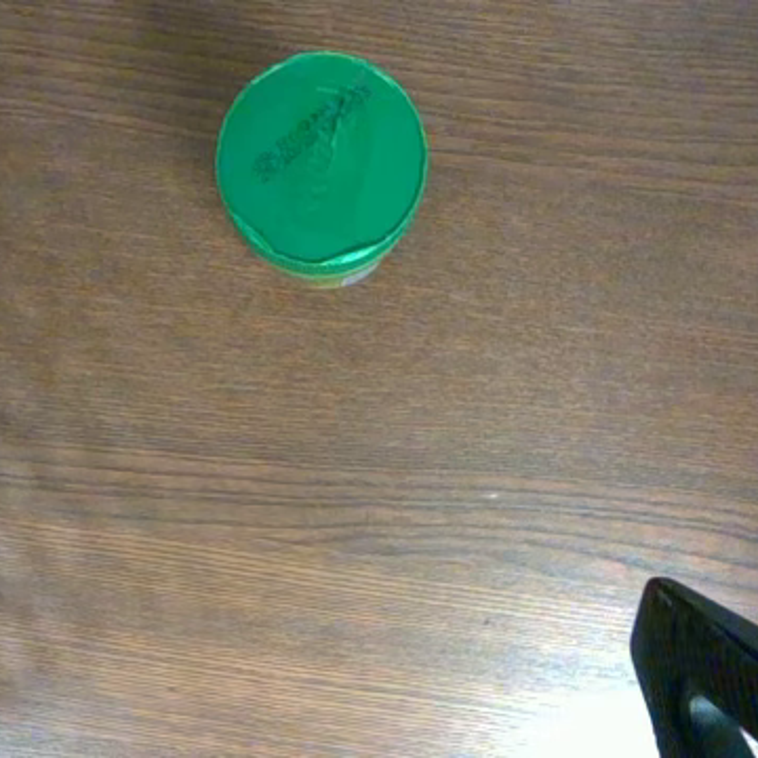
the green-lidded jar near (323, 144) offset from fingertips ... Right: 1 centimeter, then up: 4 centimeters, then forward: 15 centimeters
